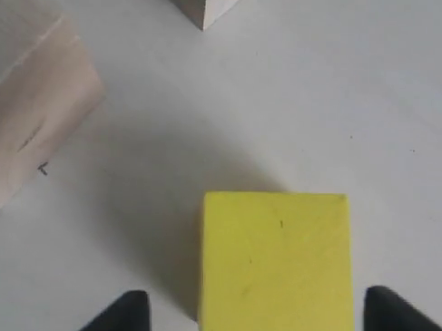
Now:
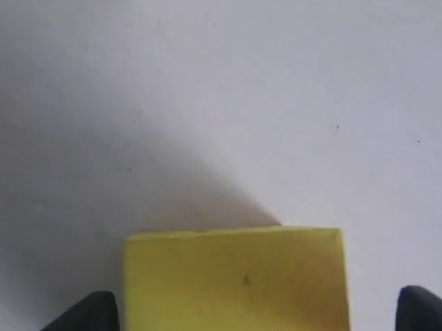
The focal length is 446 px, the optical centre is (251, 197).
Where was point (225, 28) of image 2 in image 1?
[269, 66]
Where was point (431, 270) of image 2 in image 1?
[422, 250]
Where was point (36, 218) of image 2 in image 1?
[132, 193]
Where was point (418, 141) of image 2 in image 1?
[413, 152]
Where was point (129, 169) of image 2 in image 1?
[197, 162]
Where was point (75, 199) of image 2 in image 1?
[159, 182]
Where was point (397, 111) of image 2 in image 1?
[397, 129]
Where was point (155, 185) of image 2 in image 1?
[215, 175]
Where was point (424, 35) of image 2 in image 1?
[418, 73]
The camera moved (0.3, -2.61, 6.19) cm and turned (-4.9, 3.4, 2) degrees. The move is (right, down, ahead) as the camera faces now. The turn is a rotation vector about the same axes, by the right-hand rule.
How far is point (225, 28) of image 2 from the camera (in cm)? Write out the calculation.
Same point in image 1: (269, 66)
Lens distortion: small
Without the rotation = (269, 66) rotated by (4.9, -3.4, -2) degrees = (237, 23)
Shift in x = 237 - 225 = 12 px
Pixels from centre = 237 - 251 = -14 px
Depth = (focal length · move right - pixels from centre · move ahead) / shift = (446 · 0.3 - (-14) · 6.19) / 12 = (133.8 - (-86.66)) / 12 = 220.46 / 12 = 18.4 cm
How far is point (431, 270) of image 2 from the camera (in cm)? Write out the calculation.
Same point in image 1: (422, 250)
Lens distortion: small
Without the rotation = (422, 250) rotated by (4.9, -3.4, -2) degrees = (392, 206)
Shift in y = 206 - 270 = -64 px
Pixels from centre = 206 - 197 = 9 px
Depth = (focal length · move down - pixels from centre · move ahead) / shift = (446 · (-2.61) - 9 · 6.19) / (-64) = (-1164.06 - 55.71) / (-64) = -1219.77 / (-64) = 19.1 cm
